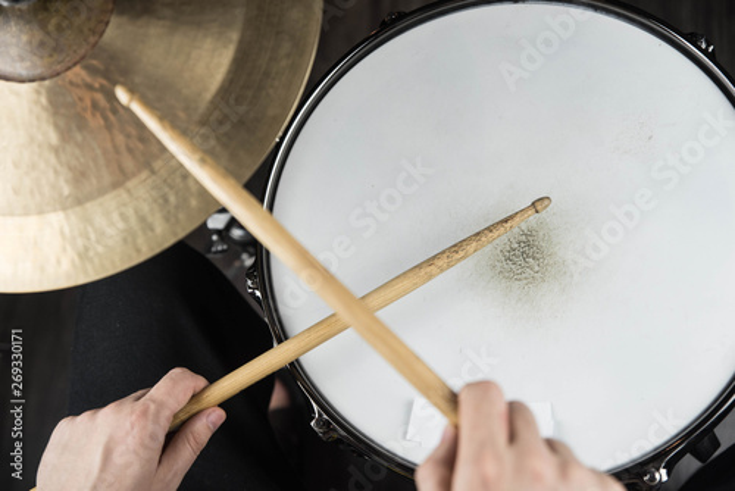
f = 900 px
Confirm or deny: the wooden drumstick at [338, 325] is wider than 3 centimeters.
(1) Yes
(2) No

(2)

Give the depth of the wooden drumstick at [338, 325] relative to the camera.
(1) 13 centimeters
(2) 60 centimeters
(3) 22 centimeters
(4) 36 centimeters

(2)

